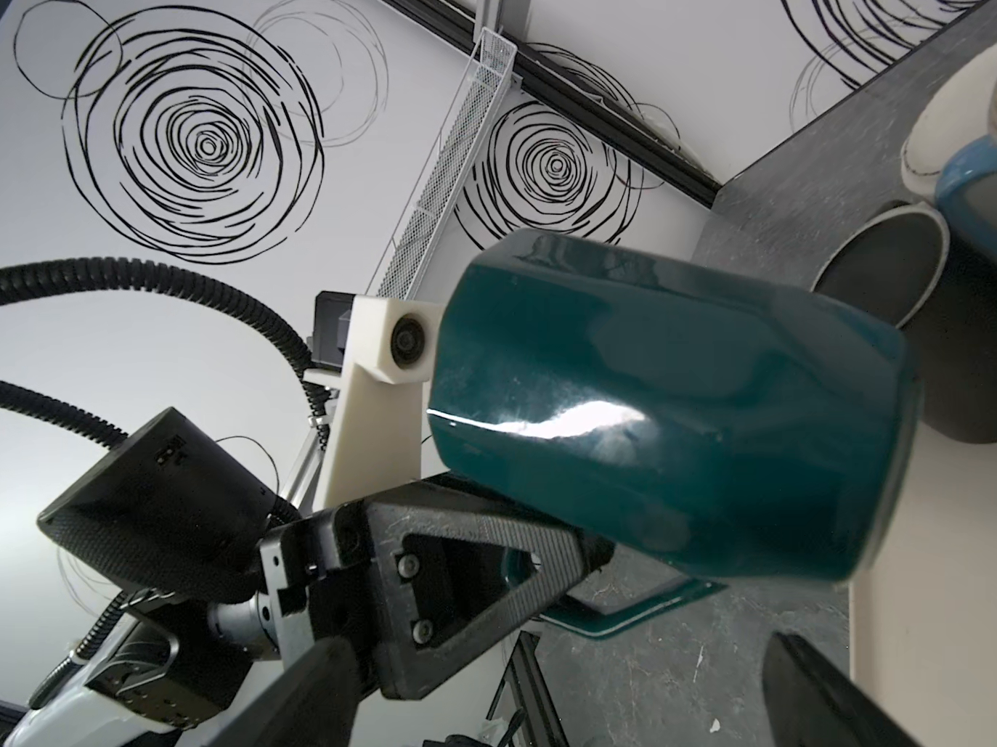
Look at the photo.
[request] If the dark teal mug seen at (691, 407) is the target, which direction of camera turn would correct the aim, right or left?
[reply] right
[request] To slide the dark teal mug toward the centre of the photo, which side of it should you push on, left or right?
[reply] right
